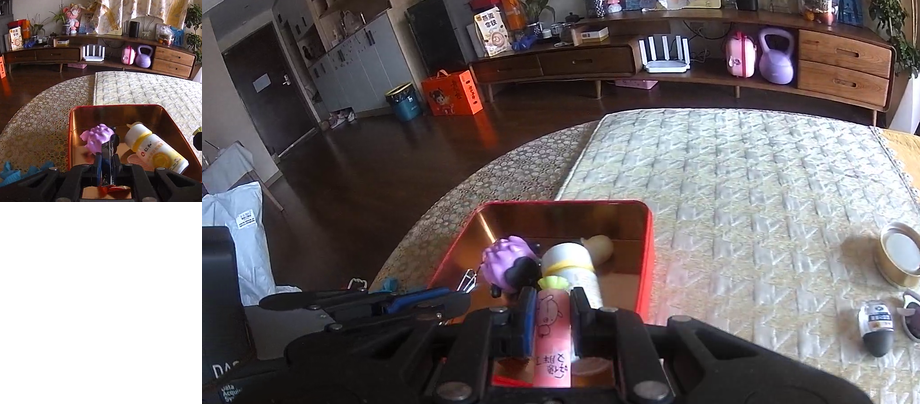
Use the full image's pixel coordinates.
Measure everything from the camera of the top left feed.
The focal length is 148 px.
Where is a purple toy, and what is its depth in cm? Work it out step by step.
Position in the image: (97, 136)
Endpoints: (87, 148), (104, 124)
Span in the image = √((104 - 87)² + (148 - 124)²) = 29 px
Physical span ≈ 4.8 cm
Depth = focal length · physical span / span in the image = 148 · 4.8 / 29 = 24.5 cm
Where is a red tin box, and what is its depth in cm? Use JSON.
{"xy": [167, 132], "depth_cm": 26.8}
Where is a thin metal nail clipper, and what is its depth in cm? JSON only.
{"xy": [107, 151], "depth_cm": 14.5}
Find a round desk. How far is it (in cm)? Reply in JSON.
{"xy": [147, 93], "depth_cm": 44.6}
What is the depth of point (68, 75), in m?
1.65
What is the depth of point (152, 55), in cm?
150.0
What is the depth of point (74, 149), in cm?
25.9
